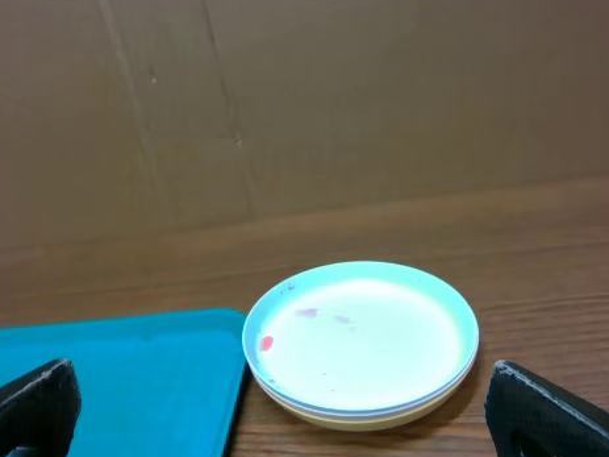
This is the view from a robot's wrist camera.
Input: Check the photo: how much farther is the surface at column 292, row 190 than the surface at column 472, row 435? In inches, please. Roughly is fine. Number only.
Output: 14
Input: How far away from the viewer does the surface at column 0, row 148 sit? In inches, please. Roughly is fine. Number only.
Output: 26
Input: Estimate how far from the lens the surface at column 61, row 236 is. In inches, please. Roughly is fine. Number only.
Output: 28
Input: I need to know which of the surface at column 524, row 16 and the surface at column 363, row 192 is farther from the camera.
Output: surface at column 363, row 192
Input: What distance separates the surface at column 243, row 186 from the camera? In inches, please. Roughly is fine. Number only.
Output: 25
